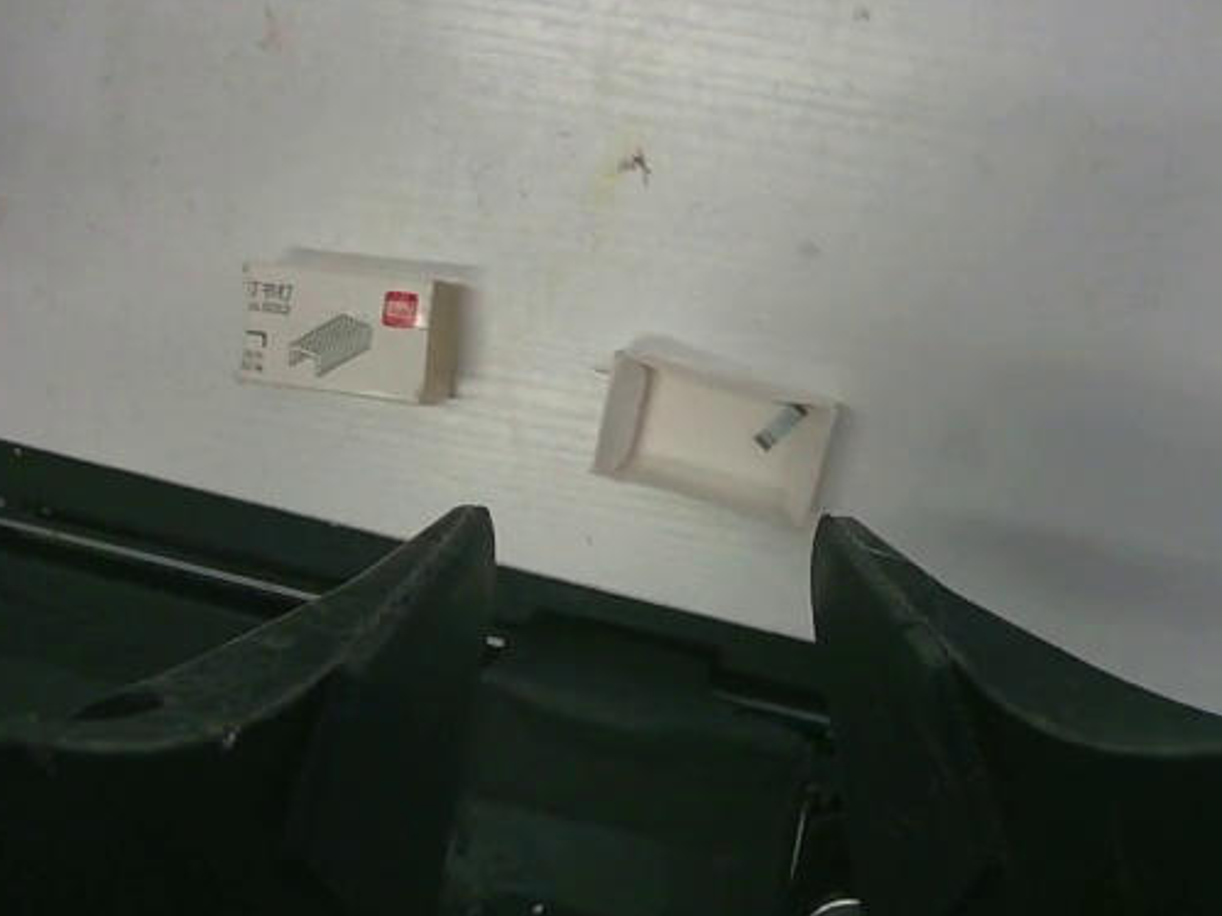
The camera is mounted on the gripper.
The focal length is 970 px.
Please estimate the real-world length of the small white box @ column 691, row 427, taking its longest visible dimension.
a) 6.8 inches
b) 3.8 inches
c) 12.4 inches
d) 2.1 inches
Answer:
d) 2.1 inches
I'm curious how wide the small white box @ column 691, row 427 is.
a) 1.3 inches
b) 2.1 inches
Answer:
a) 1.3 inches
So how far away from us is the small white box @ column 691, row 427 in this picture?
a) 4.6 inches
b) 9.2 inches
Answer:
b) 9.2 inches
